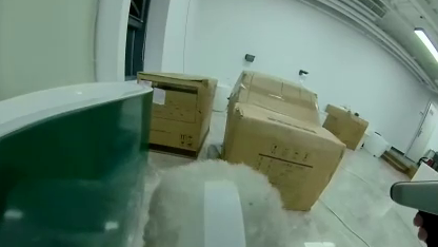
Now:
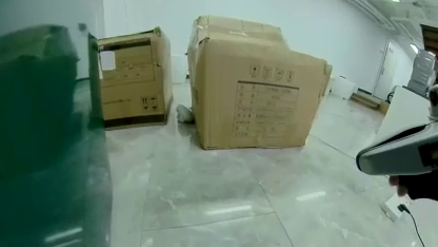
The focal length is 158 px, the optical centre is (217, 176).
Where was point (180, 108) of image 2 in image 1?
[211, 148]
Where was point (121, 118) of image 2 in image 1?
[160, 145]
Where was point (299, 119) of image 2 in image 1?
[307, 190]
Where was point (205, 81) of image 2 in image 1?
[232, 146]
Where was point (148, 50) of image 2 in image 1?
[194, 98]
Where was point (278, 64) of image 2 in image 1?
[296, 147]
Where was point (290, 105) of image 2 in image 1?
[301, 178]
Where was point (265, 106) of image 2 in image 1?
[279, 176]
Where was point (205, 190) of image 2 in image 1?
hidden
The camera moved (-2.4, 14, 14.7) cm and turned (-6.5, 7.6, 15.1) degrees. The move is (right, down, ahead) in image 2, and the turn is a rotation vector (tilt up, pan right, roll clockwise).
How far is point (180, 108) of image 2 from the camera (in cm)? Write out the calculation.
In image 1: (211, 148)
Lens distortion: too large to triangulate
Estimated depth ≈ 94.3 cm
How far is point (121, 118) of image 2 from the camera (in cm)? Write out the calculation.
In image 1: (160, 145)
Lens distortion: too large to triangulate
Estimated depth ≈ 84.1 cm
